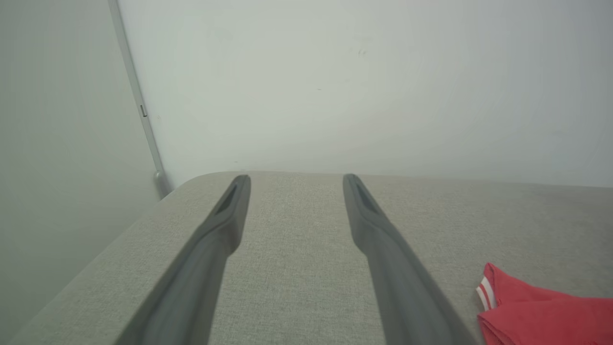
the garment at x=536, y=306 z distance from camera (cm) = 21
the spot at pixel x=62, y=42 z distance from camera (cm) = 48
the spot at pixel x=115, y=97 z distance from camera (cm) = 63
